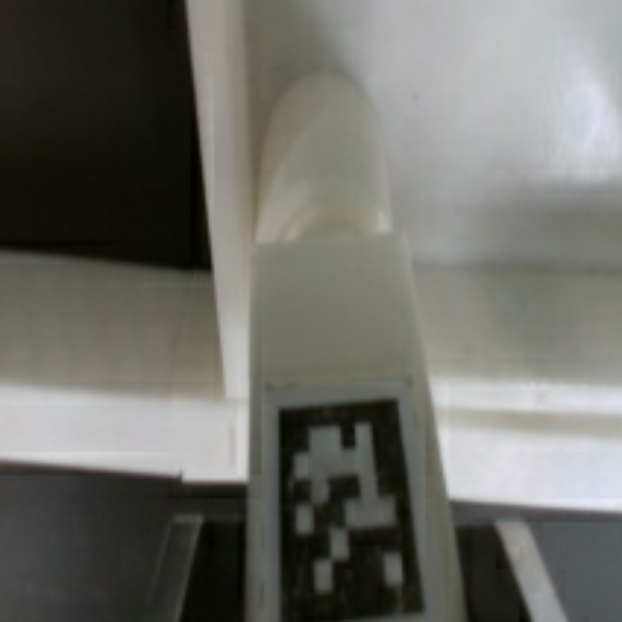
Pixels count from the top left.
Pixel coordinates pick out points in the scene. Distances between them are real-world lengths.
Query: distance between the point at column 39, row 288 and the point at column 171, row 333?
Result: 4.0 cm
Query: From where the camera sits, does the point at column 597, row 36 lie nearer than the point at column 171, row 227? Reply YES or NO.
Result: YES
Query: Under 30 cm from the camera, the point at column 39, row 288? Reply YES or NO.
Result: YES
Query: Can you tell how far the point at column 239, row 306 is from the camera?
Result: 10.7 cm
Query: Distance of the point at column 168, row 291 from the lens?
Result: 13.9 cm
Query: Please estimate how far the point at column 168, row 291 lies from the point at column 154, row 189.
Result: 1.8 cm
